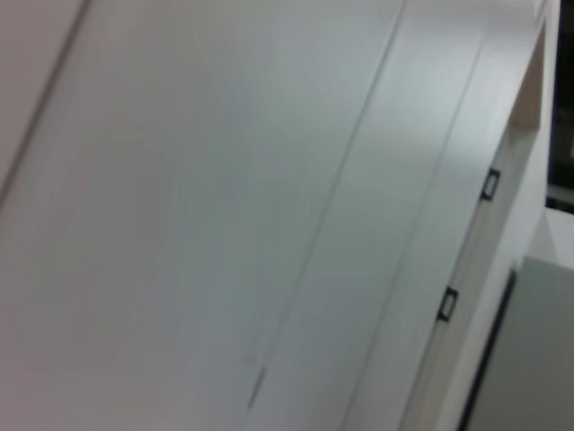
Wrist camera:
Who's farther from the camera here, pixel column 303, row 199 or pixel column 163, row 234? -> pixel column 303, row 199
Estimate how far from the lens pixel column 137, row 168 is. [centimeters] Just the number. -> 36.2
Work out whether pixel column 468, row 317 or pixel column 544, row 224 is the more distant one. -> pixel column 544, row 224
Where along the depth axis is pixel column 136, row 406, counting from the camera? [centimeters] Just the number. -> 43.2
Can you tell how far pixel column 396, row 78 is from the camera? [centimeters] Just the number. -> 64.3
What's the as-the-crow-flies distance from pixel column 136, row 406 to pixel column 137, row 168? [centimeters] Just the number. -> 17.0
